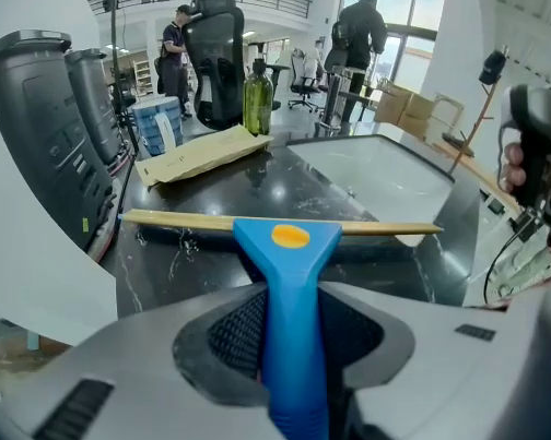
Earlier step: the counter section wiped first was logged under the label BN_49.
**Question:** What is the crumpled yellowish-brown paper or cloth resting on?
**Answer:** The dark, shiny countertop.

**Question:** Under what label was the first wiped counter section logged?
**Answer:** It was logged under the label BN_49.

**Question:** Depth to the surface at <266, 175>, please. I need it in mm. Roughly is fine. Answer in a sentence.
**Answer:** The camera is separated from the surface at <266, 175> by 236 millimeters.

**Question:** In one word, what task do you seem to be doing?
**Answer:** Cleaning

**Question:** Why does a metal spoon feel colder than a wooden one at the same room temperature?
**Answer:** Metal conducts heat away from your hand faster than wood does.

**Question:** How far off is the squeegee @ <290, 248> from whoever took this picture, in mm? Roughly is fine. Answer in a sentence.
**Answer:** The distance between the lens and the squeegee @ <290, 248> is 119 millimeters.

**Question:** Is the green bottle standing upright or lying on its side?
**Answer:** The green bottle is standing upright.

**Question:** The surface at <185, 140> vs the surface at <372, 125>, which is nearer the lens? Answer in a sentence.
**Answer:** Of the surface at <185, 140> and the surface at <372, 125>, the one in front from the camera's view is the surface at <185, 140>.

